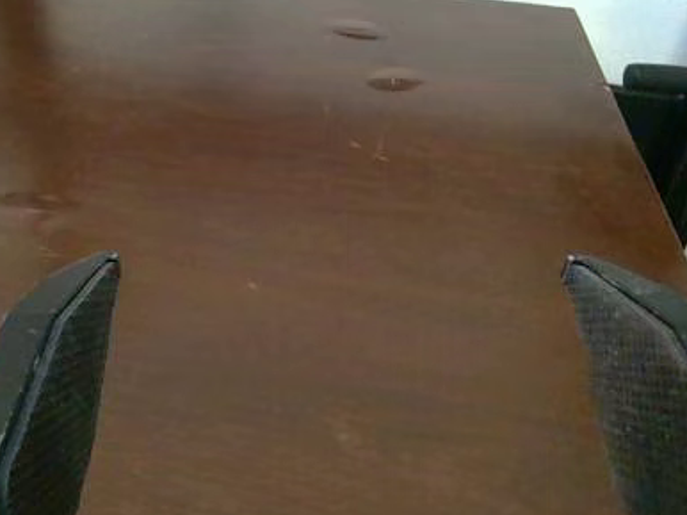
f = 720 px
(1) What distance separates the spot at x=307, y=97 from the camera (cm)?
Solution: The camera is 41.7cm from the spot at x=307, y=97.
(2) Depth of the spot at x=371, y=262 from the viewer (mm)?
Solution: I'd estimate 299mm.
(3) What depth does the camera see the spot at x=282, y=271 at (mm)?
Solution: 288mm.
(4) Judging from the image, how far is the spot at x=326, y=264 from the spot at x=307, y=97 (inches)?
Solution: approx 6.2in
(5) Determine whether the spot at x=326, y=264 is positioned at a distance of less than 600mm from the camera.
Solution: Yes.
